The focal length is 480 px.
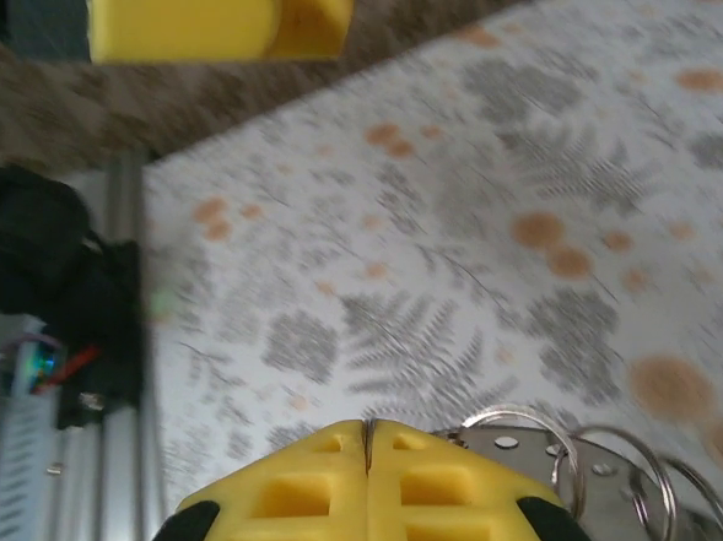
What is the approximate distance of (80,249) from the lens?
1.177 feet

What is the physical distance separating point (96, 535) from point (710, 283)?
0.43m

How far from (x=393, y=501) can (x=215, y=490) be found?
0.03 m

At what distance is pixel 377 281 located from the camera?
0.38 meters

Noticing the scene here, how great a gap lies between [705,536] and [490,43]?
0.54 meters

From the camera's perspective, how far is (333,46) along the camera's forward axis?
126mm

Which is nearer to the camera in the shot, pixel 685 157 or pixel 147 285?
pixel 685 157

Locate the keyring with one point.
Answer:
(511,441)

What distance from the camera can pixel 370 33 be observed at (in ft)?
2.17

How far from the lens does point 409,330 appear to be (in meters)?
0.35

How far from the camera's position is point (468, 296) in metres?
0.35

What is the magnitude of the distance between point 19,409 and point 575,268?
45.7 cm

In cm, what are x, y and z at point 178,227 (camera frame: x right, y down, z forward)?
(-19.3, -4.5, 50.3)

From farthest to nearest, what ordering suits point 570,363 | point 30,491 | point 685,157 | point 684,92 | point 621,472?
1. point 684,92
2. point 685,157
3. point 30,491
4. point 570,363
5. point 621,472

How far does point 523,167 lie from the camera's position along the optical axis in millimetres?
426

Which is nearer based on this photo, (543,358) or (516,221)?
(543,358)

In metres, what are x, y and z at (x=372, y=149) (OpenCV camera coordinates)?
(0.012, -0.128, 0.502)

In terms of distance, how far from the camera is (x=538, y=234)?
1.223 ft
